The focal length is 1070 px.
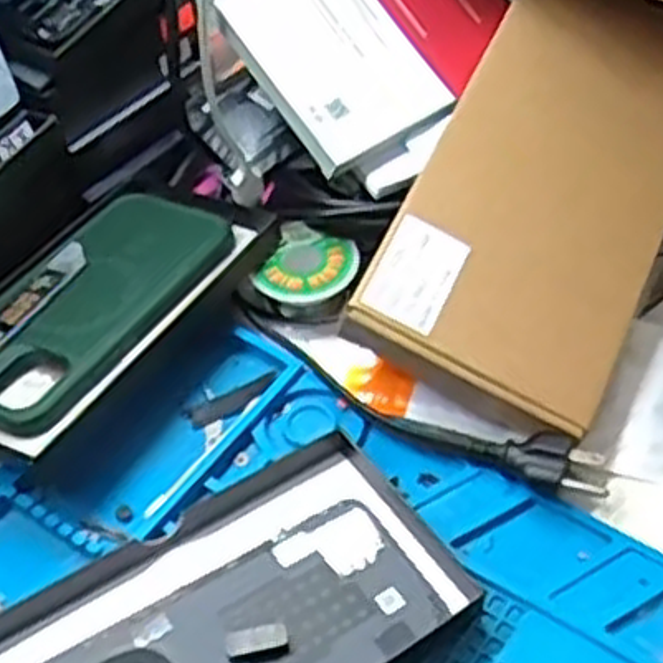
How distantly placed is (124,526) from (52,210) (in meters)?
0.167

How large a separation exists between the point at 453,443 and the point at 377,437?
35 mm

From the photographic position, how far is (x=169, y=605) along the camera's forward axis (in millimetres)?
418

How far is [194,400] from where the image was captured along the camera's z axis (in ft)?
1.648

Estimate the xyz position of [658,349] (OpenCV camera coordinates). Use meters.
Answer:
(0.155, 0.009, 0.496)

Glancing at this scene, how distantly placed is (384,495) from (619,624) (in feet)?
0.361

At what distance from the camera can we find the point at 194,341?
517 millimetres

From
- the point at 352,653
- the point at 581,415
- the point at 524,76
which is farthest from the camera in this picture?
the point at 524,76

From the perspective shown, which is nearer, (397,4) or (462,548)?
(462,548)

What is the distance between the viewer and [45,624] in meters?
0.417

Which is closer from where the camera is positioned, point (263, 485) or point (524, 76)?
point (263, 485)

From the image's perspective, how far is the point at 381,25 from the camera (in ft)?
1.822

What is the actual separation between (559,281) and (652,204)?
0.228 feet

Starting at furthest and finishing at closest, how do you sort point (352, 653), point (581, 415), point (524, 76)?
point (524, 76), point (581, 415), point (352, 653)

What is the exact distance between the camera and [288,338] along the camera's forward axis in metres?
0.525

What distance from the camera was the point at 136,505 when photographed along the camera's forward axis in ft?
1.534

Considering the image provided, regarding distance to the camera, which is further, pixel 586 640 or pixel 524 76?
pixel 524 76

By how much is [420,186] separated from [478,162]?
3.2 centimetres

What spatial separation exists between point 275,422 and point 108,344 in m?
0.081

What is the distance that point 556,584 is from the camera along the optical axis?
1.386ft

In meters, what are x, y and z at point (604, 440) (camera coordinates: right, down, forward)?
(0.121, 0.048, 0.465)

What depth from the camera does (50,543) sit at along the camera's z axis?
0.452 metres

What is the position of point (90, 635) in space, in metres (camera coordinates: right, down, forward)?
(-0.093, 0.118, 0.412)
